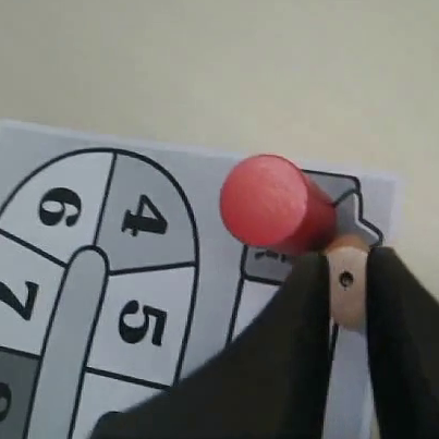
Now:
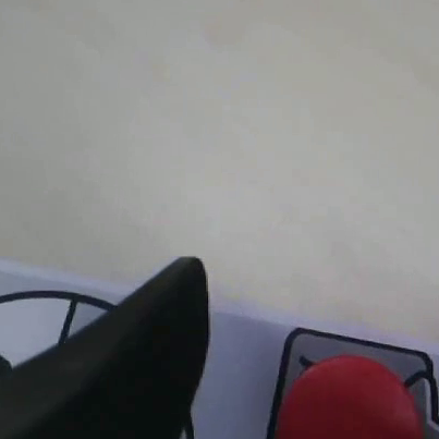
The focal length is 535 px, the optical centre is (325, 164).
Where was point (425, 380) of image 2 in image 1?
[355, 195]
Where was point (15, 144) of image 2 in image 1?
[65, 47]
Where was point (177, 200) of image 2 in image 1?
[178, 80]
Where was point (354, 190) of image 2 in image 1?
[307, 62]
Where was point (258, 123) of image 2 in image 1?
[235, 17]
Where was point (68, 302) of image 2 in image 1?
[110, 154]
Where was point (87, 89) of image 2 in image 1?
[111, 2]
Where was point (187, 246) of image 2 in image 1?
[187, 112]
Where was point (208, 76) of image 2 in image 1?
out of view
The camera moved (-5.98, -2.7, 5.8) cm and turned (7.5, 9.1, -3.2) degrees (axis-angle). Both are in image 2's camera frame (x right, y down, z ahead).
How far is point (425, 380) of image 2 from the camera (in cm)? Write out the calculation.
In image 1: (355, 195)
Lens distortion: small
With the camera's turn undone = (355, 195) rotated by (-7.5, -9.1, 3.2) degrees = (266, 266)
Shift in x = 266 - 425 = -159 px
Pixels from centre = 266 - 325 = -59 px
Depth = (focal length * move right - pixels from centre * move ahead) / shift = (535 * (-5.98) - (-59) * 5.8) / (-159) = (-3199.3 - (-342.2)) / (-159) = -2857.1 / (-159) = 18.0 cm
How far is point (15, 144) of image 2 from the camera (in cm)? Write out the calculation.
In image 1: (65, 47)
Lens distortion: small
With the camera's turn undone = (65, 47) rotated by (-7.5, -9.1, 3.2) degrees = (-36, 94)
Shift in x = -36 - 15 = -51 px
Pixels from centre = -36 - 325 = -361 px
Depth = (focal length * move right - pixels from centre * move ahead) / shift = (535 * (-5.98) - (-361) * 5.8) / (-51) = (-3199.3 - (-2093.8)) / (-51) = -1105.5 / (-51) = 21.7 cm
